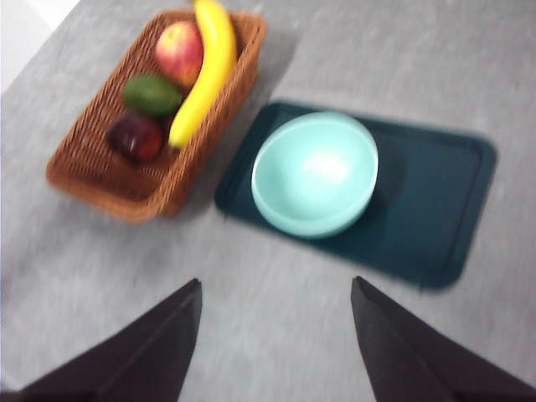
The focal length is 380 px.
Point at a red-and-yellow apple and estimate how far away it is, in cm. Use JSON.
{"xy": [180, 52], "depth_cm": 47.9}
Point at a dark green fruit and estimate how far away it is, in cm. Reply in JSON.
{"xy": [152, 94], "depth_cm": 47.5}
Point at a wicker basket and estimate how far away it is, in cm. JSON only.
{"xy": [88, 172], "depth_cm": 49.7}
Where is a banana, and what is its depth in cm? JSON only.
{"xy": [205, 70], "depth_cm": 47.1}
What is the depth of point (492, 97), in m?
0.40
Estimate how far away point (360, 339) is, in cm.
11.1
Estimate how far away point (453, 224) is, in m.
0.35
